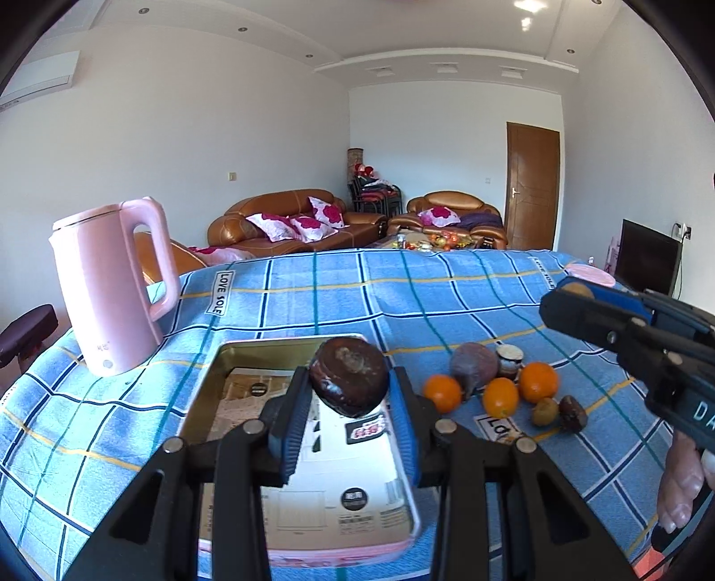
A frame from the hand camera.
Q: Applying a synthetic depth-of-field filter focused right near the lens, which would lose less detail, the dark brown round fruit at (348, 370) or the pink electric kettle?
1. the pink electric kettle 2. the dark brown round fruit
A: 2. the dark brown round fruit
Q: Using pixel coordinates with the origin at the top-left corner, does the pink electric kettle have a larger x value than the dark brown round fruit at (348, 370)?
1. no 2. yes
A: 1. no
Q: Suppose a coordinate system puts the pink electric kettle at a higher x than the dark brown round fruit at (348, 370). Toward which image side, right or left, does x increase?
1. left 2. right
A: 1. left
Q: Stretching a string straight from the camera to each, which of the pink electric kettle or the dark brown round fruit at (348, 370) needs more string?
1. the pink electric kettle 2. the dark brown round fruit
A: 1. the pink electric kettle
